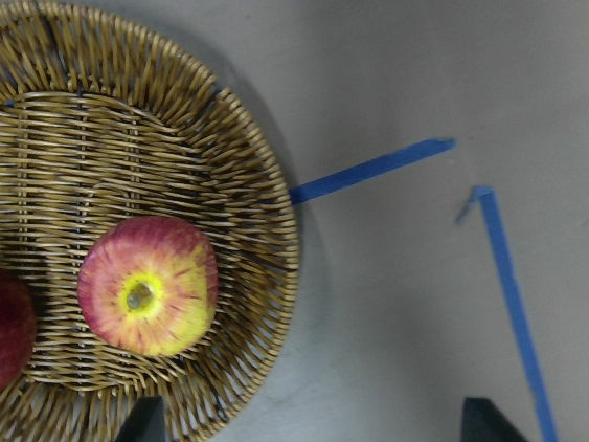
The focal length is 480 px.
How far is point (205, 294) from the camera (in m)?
0.241
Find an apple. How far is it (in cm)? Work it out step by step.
Pixel: (149, 272)
Edge pixels: (77, 285), (217, 285)
Apparent span = 217 - 77 = 140 px
Real span: about 6.9 cm
Distance = focal length * real span / apparent span = 480 * 6.9 / 140 = 23.7 cm
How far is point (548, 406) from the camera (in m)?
0.286
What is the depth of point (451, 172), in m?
0.262
